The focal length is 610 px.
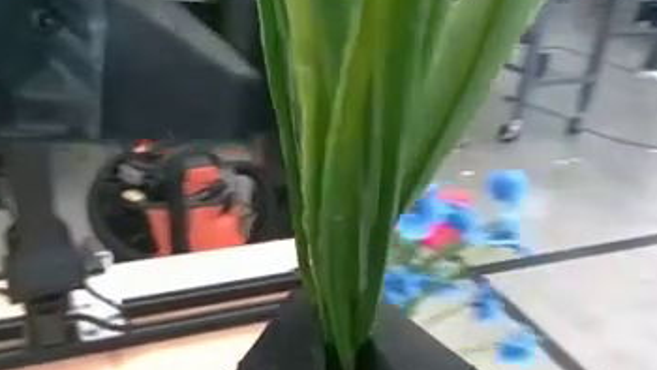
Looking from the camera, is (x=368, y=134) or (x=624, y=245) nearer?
(x=368, y=134)

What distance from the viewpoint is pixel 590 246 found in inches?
115.85

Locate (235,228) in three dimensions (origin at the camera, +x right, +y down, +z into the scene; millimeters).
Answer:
(-338, 156, 2146)

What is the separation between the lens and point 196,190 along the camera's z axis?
197.4cm

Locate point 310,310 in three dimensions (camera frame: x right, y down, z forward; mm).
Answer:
(-3, 20, 93)

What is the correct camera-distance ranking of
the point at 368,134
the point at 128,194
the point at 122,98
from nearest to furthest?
the point at 368,134
the point at 122,98
the point at 128,194

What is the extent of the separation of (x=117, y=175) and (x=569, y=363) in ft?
5.569

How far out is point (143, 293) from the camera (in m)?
0.796

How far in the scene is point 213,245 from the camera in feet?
6.887

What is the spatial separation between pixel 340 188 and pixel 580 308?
263.1cm

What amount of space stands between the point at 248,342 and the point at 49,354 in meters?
0.240

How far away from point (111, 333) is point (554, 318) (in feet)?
6.747

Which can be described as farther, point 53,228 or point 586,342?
point 586,342

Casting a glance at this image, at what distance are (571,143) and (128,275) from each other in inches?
155.07

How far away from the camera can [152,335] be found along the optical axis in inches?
29.02

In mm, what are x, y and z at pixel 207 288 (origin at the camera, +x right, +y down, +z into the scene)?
(-169, 143, 820)

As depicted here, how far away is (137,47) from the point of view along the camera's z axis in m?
0.126

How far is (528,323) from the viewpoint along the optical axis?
7.676ft

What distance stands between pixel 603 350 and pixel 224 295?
1880mm

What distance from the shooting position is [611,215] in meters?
3.280

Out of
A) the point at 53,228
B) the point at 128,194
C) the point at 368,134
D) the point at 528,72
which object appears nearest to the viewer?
the point at 368,134

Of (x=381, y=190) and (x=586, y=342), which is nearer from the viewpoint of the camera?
(x=381, y=190)

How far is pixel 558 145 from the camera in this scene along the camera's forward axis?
419.8cm
